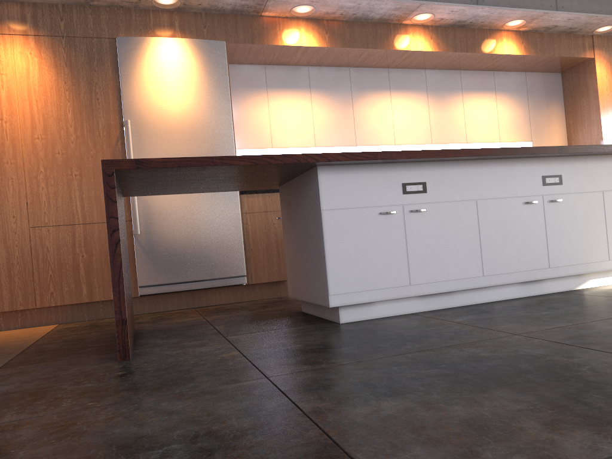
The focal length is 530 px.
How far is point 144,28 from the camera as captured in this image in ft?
15.5

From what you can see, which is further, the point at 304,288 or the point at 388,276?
the point at 304,288

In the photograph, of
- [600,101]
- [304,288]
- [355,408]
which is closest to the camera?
[355,408]

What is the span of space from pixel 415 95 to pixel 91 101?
3527 mm

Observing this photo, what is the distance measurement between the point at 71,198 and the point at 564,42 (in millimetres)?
5669

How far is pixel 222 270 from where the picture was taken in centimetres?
482

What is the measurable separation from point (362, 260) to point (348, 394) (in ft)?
4.89

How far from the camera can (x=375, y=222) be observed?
3093mm

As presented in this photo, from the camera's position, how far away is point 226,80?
492 centimetres

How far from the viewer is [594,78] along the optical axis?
6461mm

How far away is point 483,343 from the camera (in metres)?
2.17

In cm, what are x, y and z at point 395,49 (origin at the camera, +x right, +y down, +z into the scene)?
(71, -201, 556)

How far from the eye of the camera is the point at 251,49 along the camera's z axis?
17.1 ft

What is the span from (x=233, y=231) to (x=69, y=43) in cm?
212

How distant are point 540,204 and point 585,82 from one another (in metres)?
3.99

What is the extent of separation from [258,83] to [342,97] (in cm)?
95

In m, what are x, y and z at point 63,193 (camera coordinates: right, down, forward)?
(-2.24, -0.40, 4.47)

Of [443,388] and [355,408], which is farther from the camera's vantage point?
[443,388]

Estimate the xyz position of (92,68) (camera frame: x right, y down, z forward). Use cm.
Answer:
(-205, -149, 458)

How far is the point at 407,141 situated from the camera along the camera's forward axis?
6177 mm

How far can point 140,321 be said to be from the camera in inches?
161

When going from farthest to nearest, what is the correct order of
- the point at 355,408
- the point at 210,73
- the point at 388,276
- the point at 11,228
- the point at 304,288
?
1. the point at 210,73
2. the point at 11,228
3. the point at 304,288
4. the point at 388,276
5. the point at 355,408

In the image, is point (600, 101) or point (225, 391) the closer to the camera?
point (225, 391)
